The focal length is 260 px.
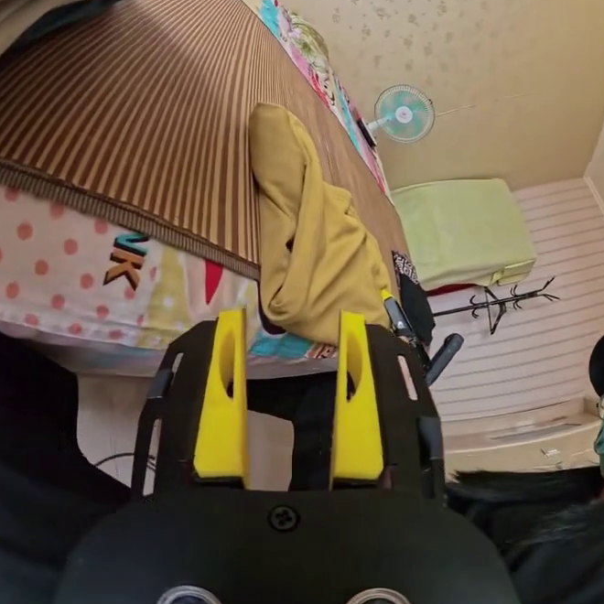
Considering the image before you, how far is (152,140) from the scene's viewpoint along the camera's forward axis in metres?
0.160

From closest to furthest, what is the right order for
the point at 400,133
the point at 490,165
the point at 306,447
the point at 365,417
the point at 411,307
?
the point at 365,417
the point at 306,447
the point at 411,307
the point at 400,133
the point at 490,165

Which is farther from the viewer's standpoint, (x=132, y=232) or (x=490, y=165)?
(x=490, y=165)

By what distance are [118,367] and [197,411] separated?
19.4cm

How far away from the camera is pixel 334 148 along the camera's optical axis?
70.2 cm

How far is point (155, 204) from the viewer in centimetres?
15.5

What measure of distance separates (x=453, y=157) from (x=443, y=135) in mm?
307

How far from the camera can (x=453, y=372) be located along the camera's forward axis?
232.6 cm

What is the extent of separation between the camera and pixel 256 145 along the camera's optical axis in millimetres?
281

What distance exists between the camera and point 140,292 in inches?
5.99

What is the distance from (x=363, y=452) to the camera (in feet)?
0.207

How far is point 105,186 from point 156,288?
0.253 feet

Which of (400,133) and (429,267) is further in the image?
(429,267)

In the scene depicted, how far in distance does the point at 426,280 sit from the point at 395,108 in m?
1.447

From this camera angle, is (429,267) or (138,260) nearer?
(138,260)

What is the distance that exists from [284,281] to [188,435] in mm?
195

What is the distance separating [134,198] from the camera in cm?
14.1

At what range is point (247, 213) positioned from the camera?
250 mm

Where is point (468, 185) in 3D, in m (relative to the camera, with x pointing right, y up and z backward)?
(1.622, 1.159, -2.088)

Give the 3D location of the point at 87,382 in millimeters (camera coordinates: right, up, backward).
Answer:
(-589, -213, -534)

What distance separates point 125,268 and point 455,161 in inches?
104.65

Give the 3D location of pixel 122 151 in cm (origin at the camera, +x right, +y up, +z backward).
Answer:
(-12.3, 10.7, -13.6)

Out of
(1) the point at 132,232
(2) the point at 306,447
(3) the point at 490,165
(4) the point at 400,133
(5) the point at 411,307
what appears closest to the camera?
(1) the point at 132,232
